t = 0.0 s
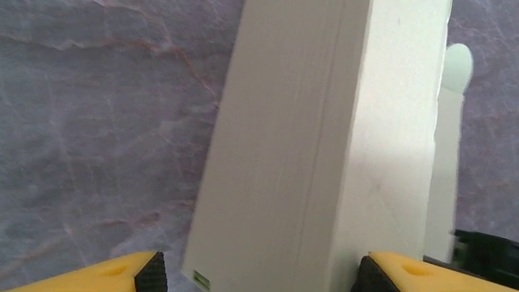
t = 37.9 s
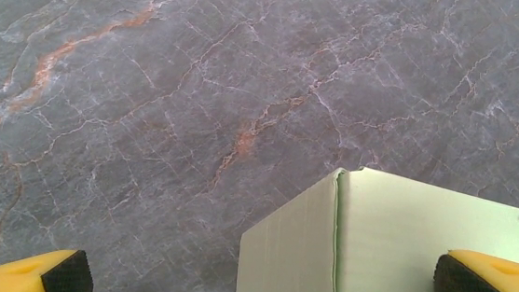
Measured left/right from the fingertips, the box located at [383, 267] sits 1.2 inches to the right.
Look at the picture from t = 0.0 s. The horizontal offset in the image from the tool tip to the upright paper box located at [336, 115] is 0.8 inches to the right.
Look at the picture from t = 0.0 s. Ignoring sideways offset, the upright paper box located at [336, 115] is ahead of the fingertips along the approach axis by 0.9 inches.
